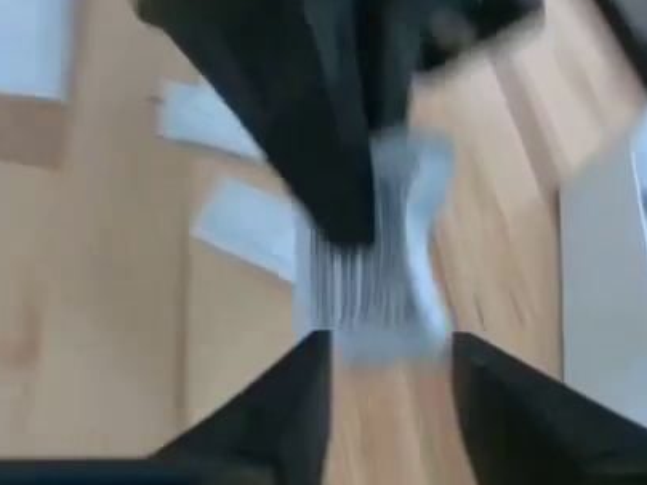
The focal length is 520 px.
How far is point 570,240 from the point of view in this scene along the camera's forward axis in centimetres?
29.1

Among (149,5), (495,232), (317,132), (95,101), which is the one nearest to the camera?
(317,132)

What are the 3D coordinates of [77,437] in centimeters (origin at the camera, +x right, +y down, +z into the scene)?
(-7.0, 5.6, 15.0)

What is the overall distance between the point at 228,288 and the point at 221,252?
1.6cm

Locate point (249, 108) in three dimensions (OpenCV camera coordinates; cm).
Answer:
(-1.6, -2.9, 11.3)

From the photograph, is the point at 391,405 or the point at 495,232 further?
the point at 495,232

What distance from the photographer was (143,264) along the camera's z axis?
18.7cm

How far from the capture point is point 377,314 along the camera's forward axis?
0.110 metres

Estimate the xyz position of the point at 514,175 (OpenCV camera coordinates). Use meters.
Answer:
(0.119, -0.042, 0.320)

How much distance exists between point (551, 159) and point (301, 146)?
0.291 meters

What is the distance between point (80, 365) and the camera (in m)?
0.161

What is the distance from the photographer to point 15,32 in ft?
0.714

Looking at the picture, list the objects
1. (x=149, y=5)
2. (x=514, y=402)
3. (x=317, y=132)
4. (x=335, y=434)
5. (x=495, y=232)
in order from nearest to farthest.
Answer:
1. (x=514, y=402)
2. (x=317, y=132)
3. (x=149, y=5)
4. (x=335, y=434)
5. (x=495, y=232)

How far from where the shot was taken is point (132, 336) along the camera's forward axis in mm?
172

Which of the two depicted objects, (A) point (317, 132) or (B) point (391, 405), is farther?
(B) point (391, 405)

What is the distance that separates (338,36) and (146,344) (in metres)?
0.115

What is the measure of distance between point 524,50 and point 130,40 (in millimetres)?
317

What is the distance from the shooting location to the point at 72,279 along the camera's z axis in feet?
0.571

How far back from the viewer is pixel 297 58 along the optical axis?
0.108m

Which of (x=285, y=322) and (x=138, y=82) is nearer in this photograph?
(x=285, y=322)

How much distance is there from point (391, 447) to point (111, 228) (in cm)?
12.9

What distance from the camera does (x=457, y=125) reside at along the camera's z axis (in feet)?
1.055
